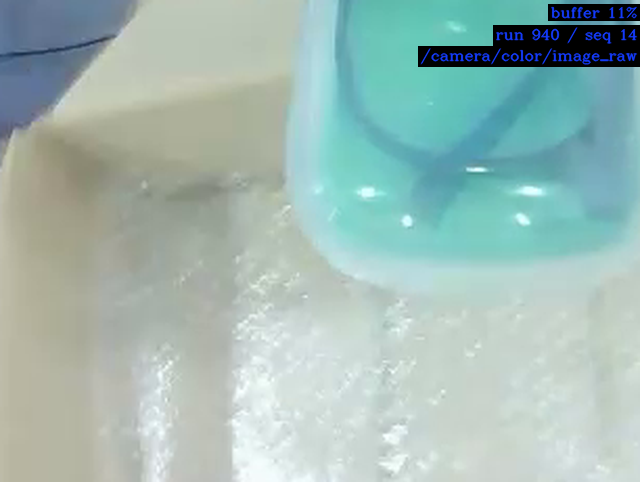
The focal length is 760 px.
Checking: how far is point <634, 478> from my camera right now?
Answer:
0.28 m
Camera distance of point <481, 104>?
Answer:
0.11 m
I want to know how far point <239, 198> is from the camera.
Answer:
0.37 m
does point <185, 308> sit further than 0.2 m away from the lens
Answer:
Yes
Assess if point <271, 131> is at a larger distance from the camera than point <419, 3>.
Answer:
Yes
